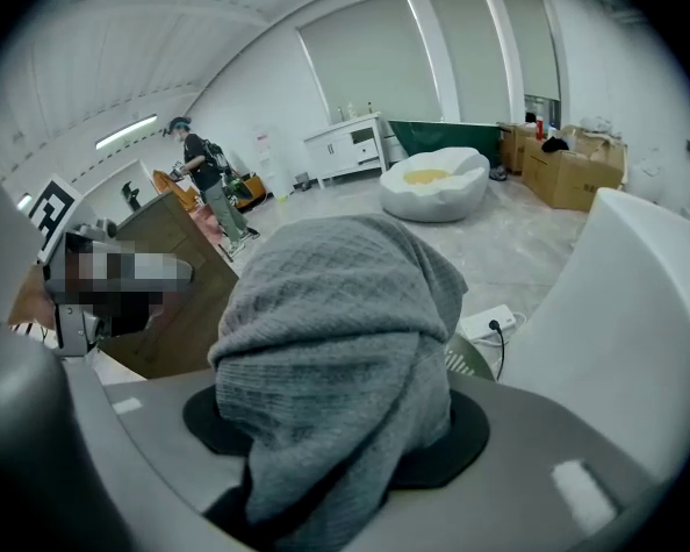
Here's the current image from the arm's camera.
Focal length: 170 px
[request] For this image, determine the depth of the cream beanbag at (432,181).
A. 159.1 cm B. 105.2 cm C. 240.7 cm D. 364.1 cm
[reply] B. 105.2 cm
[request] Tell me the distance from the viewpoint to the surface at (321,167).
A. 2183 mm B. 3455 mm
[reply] A. 2183 mm
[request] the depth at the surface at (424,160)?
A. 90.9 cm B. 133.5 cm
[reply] B. 133.5 cm
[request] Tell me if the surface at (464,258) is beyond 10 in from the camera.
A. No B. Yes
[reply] B. Yes
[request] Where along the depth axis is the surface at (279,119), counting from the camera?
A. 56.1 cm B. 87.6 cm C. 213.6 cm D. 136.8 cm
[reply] C. 213.6 cm
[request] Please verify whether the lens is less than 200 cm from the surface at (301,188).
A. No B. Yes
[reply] A. No
